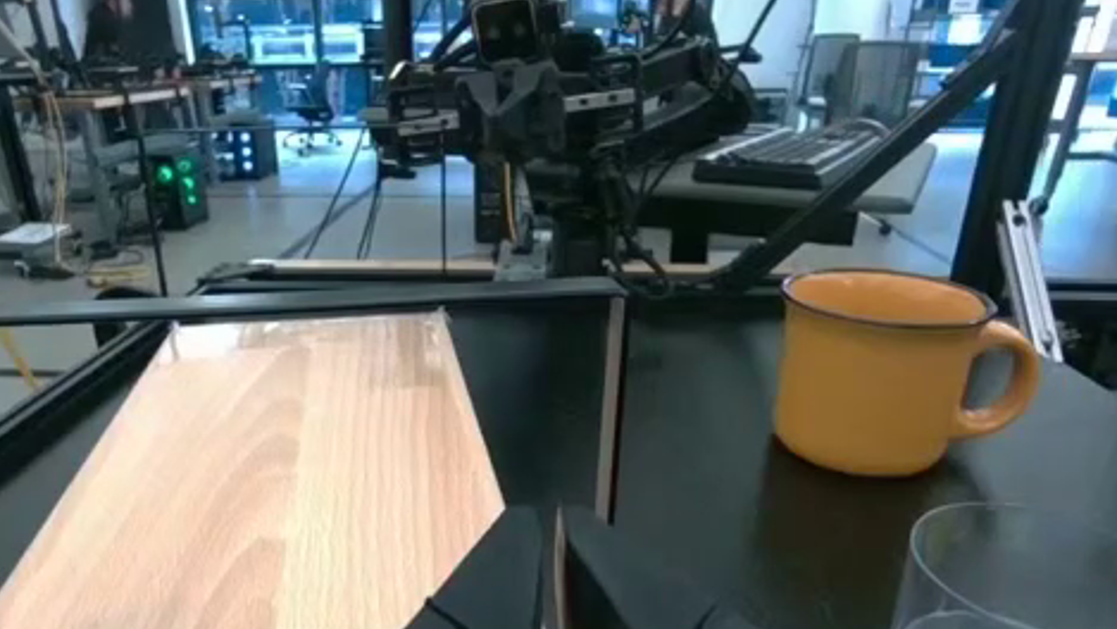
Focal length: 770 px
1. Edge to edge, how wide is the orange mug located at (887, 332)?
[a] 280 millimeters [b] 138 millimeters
b
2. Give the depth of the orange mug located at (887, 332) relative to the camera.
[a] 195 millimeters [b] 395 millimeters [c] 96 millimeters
b
